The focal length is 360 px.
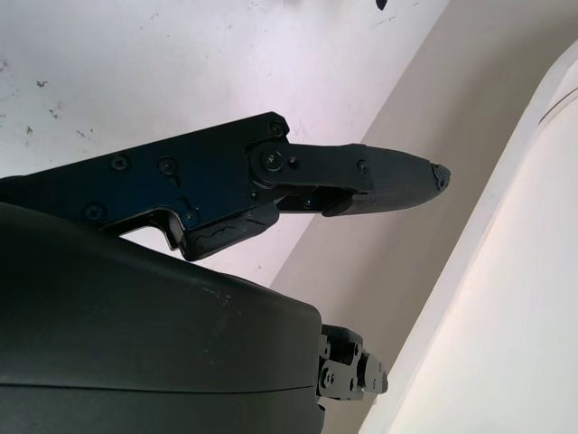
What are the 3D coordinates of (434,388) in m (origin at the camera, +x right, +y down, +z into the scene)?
(0.242, 0.298, 0.617)

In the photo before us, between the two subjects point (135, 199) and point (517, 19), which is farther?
point (517, 19)

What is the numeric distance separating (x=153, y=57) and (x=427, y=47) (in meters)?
0.505

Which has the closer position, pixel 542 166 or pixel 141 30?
pixel 141 30

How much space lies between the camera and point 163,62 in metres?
0.280

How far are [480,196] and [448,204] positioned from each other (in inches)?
2.11

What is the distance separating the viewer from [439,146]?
0.596m

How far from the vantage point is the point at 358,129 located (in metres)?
0.580

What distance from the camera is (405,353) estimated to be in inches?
21.26

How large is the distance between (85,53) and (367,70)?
0.396 m

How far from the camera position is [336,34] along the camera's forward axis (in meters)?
0.436

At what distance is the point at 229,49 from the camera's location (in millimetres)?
325

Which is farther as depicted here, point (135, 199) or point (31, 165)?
point (31, 165)

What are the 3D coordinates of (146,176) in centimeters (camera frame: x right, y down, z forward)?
(-3.2, -0.9, 7.4)

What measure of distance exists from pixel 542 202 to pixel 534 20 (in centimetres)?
32.1

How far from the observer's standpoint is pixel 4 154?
0.223 m

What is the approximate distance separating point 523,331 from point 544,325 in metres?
0.038

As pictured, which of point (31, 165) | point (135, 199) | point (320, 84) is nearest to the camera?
point (135, 199)

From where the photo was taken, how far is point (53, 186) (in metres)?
0.067

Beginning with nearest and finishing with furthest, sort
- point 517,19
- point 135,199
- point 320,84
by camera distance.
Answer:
point 135,199 < point 320,84 < point 517,19

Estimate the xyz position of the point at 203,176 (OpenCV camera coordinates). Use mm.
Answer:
(-21, -9, 80)

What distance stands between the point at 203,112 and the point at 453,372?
0.593m

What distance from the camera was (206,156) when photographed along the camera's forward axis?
8.1 cm
